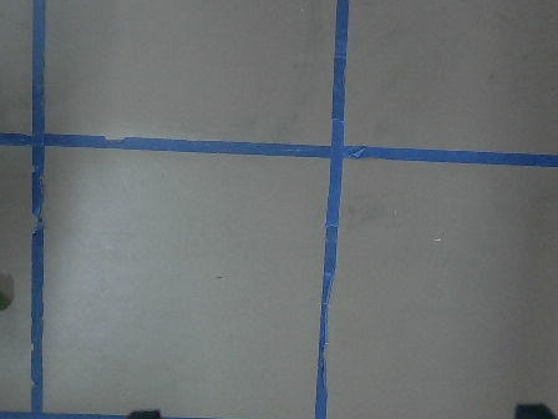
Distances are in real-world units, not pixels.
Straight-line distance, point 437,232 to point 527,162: 0.093m.
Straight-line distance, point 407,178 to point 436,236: 0.054m.
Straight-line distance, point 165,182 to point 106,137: 0.059m.
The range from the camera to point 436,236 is 0.480m.
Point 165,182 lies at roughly 0.477m from the camera.
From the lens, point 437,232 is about 0.480m away.
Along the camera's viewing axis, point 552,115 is 0.469m out.
